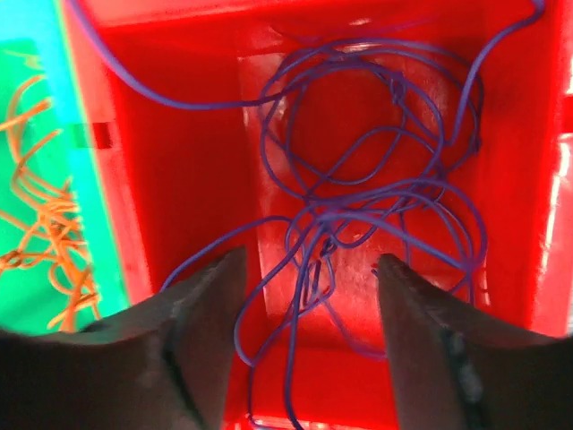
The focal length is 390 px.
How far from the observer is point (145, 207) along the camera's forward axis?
0.121 metres

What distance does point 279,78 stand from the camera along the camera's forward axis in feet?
0.528

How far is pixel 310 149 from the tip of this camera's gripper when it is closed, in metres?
0.050

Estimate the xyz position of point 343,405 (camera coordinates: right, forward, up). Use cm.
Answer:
(2.4, 16.3, -8.1)

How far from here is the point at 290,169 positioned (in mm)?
175

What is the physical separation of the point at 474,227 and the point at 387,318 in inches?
2.25

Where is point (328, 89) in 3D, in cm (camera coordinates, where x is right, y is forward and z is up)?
(1.7, 15.9, 5.2)

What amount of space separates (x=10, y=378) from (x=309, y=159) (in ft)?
0.458

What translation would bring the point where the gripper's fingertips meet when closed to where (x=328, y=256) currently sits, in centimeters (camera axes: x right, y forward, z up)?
(1.0, 3.3, -0.2)

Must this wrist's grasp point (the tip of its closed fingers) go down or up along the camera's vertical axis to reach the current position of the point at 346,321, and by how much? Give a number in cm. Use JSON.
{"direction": "down", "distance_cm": 3.5}

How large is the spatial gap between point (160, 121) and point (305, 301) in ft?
0.360

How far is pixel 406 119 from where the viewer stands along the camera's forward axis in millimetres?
152

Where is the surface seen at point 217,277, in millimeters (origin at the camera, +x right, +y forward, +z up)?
(-20, 115, -18)

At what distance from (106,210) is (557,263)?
12.5 cm

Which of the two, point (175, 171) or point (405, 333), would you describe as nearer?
point (405, 333)

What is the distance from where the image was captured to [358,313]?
186mm

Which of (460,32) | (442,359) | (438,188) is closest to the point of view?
(442,359)

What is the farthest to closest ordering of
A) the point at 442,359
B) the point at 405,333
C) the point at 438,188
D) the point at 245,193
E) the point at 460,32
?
the point at 245,193
the point at 438,188
the point at 460,32
the point at 405,333
the point at 442,359

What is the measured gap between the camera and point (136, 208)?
0.118 meters

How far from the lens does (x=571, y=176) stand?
8.3cm

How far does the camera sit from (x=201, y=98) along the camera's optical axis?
14.3 cm

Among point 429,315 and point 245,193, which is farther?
point 245,193

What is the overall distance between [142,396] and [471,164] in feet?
0.450

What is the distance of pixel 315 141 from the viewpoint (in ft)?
0.549

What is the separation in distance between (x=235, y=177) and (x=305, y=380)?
9.9cm

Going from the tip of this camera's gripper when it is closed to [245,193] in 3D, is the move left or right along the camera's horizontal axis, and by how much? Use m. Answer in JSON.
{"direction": "left", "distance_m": 0.027}

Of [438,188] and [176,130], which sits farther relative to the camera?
[438,188]
